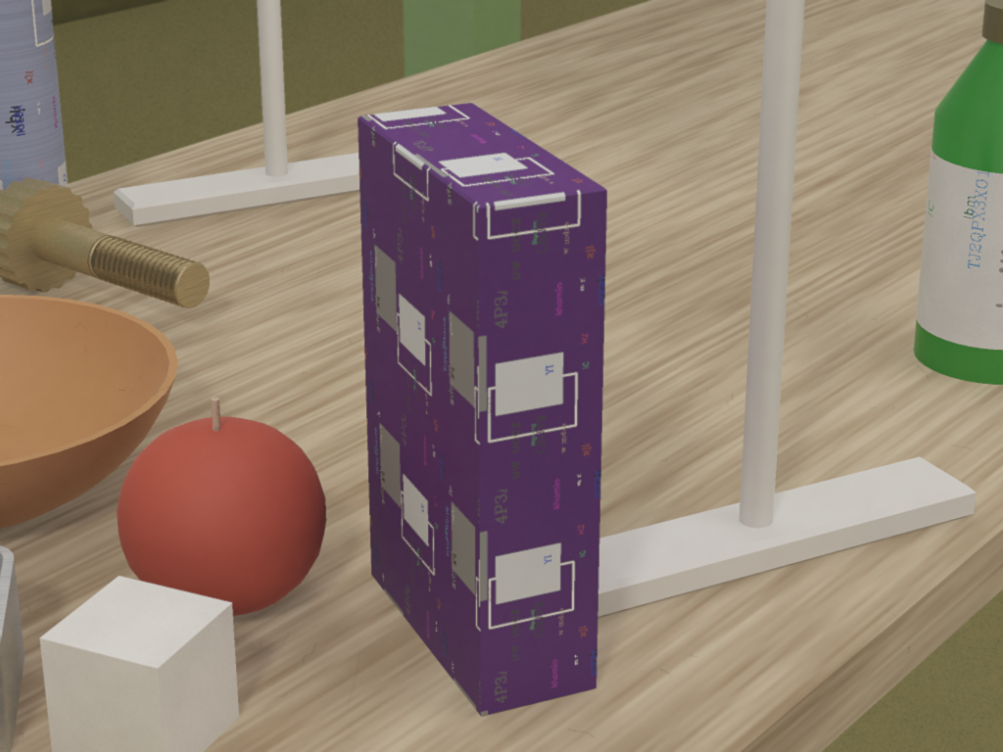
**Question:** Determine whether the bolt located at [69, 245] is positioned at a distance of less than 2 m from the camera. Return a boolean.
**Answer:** True

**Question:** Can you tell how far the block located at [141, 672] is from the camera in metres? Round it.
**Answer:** 0.52 m

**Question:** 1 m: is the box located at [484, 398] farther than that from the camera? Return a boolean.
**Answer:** False

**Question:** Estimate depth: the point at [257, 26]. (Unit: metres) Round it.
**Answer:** 4.52 m

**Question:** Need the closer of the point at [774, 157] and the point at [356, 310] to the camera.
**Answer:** The point at [774, 157]

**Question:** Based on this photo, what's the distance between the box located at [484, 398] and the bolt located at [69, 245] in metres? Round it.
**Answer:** 0.37 m

